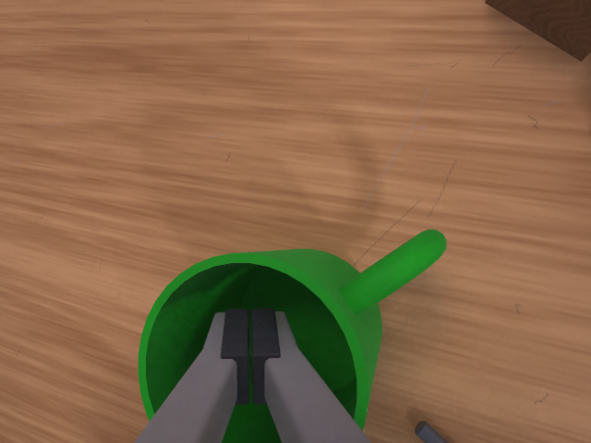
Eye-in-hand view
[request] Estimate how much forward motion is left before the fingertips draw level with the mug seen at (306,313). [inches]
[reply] 2.2
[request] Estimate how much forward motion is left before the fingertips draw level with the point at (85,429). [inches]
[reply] 3.1
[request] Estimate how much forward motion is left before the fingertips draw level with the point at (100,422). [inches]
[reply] 3.0
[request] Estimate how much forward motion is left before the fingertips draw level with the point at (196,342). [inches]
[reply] 0.8
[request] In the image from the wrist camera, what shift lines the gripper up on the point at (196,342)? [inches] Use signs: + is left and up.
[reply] 0.9, -0.7
